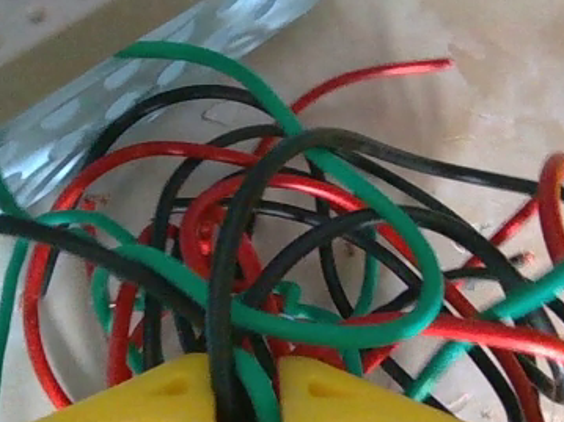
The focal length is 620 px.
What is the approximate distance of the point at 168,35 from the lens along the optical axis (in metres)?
0.111

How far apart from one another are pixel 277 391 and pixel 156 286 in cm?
2.3

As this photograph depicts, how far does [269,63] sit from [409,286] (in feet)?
0.241

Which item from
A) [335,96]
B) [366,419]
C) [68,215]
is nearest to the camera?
[366,419]

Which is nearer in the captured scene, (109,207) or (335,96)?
(109,207)

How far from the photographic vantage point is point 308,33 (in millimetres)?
179

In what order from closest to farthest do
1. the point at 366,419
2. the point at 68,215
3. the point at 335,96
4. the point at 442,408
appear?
1. the point at 366,419
2. the point at 68,215
3. the point at 442,408
4. the point at 335,96

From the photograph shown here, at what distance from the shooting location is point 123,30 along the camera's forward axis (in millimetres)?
79

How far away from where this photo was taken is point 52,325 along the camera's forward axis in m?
0.138

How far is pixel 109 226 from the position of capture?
11.8cm

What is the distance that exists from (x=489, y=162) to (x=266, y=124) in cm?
6.8

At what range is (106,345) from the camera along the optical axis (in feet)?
0.455

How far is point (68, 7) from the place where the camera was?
0.231 ft

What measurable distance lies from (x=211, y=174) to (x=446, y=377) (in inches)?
2.95

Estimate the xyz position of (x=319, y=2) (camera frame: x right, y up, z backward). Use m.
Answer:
(0.011, 0.063, -0.183)

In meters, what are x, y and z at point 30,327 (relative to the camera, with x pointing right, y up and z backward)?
(-0.053, -0.024, -0.129)

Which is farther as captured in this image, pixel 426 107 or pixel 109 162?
pixel 426 107

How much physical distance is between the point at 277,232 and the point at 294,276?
0.039 feet

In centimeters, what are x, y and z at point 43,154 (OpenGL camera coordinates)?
(-4.8, 1.1, -12.1)

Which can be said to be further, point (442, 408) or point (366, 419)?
point (442, 408)

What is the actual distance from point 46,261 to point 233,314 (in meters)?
0.062

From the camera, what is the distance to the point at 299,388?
81mm

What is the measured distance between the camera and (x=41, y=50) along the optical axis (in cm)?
7.0
